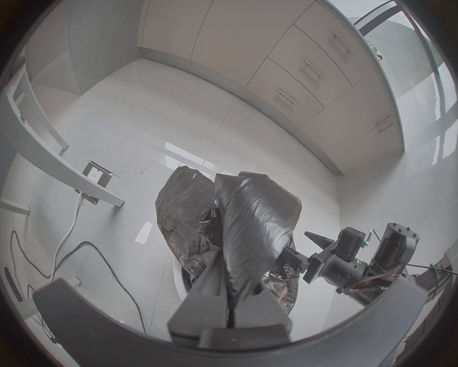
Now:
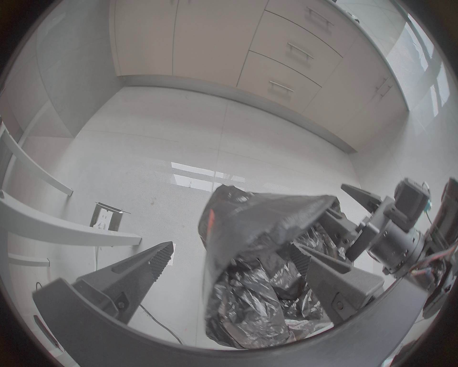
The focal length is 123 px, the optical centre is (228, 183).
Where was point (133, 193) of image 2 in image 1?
[126, 159]
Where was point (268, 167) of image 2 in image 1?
[254, 167]
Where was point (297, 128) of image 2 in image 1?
[292, 139]
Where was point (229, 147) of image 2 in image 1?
[223, 139]
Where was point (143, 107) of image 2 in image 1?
[154, 83]
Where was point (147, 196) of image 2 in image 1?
[139, 165]
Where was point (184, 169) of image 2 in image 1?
[178, 149]
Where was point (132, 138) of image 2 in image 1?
[137, 109]
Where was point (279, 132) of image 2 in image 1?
[274, 138]
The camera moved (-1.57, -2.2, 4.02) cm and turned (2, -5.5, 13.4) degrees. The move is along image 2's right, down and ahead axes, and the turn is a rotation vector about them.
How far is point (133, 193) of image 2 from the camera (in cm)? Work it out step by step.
In image 1: (126, 159)
Lens distortion: too large to triangulate
Depth by eye ≈ 34.9 cm
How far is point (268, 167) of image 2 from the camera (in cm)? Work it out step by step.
In image 1: (254, 167)
Lens distortion: small
Without the rotation = (254, 167) rotated by (-2, 5.5, -13.4) degrees = (262, 164)
Shift in x = 262 - 268 = -6 px, too small to triangulate
Depth by eye ≈ 54.0 cm
